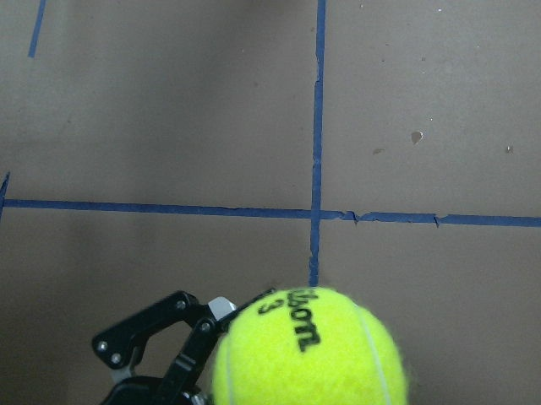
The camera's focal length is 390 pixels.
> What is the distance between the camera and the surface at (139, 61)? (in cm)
51.1 centimetres
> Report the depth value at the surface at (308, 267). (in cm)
42.3 centimetres
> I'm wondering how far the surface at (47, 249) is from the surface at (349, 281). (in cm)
36.1 centimetres
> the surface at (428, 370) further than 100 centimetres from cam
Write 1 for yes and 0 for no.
0
